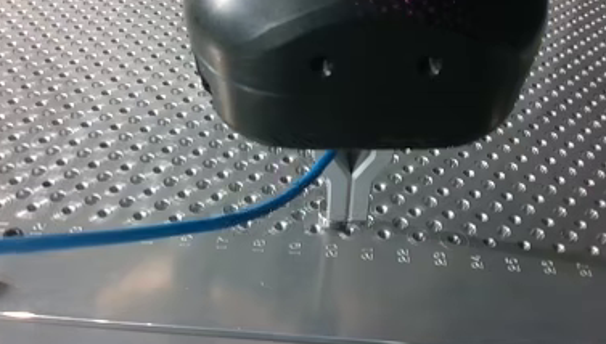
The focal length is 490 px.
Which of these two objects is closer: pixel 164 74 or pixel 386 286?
pixel 386 286

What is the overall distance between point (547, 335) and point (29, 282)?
0.835 ft

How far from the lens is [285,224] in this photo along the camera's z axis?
0.28 metres

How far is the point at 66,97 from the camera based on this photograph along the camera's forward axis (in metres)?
0.36

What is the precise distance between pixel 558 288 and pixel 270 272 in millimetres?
152

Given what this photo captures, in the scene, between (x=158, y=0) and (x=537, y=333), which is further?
(x=158, y=0)

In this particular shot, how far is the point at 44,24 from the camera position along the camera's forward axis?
1.457ft

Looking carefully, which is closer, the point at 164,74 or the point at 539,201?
the point at 539,201

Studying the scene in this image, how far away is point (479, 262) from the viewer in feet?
0.87

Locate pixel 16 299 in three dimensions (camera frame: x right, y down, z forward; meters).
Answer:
(-0.136, 0.061, 0.234)

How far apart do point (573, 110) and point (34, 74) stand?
424mm

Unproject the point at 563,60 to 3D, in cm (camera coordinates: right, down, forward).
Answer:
(23.8, -10.2, 44.9)

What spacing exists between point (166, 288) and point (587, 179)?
0.904 ft

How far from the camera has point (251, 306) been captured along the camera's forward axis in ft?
0.78

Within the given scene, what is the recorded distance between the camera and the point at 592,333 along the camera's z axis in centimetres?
23.6

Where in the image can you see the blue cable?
[164,227]

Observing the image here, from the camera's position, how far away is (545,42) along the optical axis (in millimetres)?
474

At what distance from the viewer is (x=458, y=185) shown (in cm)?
31.6
